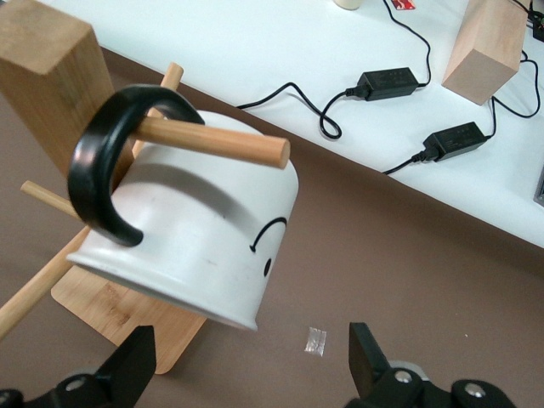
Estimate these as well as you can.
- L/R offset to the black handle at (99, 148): left: 4.5 centimetres
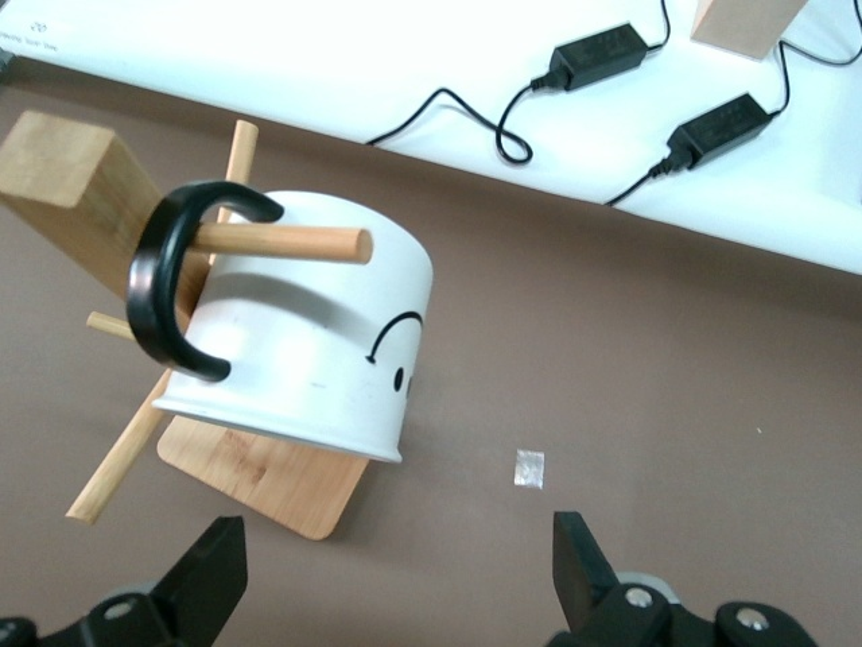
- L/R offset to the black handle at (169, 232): left: 6.4 centimetres
